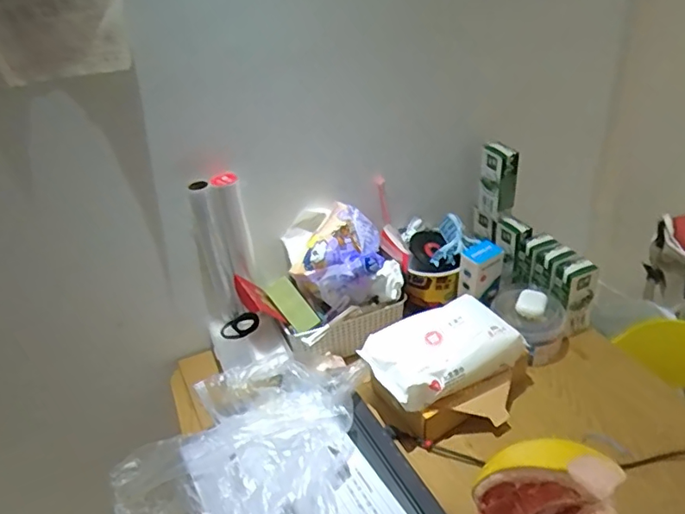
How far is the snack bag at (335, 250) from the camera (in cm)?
91.3
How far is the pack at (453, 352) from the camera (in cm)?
80.7
